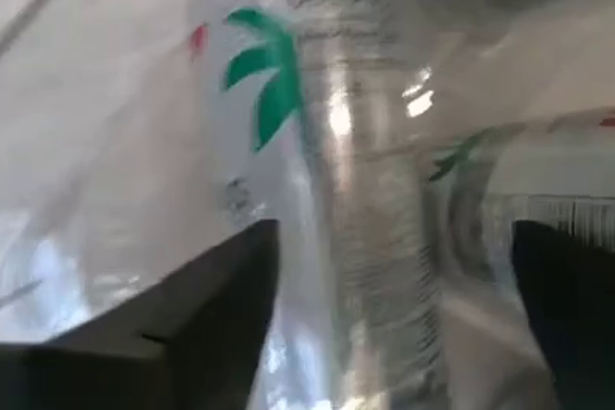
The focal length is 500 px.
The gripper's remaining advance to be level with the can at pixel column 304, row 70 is 10 millimetres.
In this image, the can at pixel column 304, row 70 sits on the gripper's left.
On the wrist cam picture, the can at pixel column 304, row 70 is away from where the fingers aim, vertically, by 36 millimetres up.
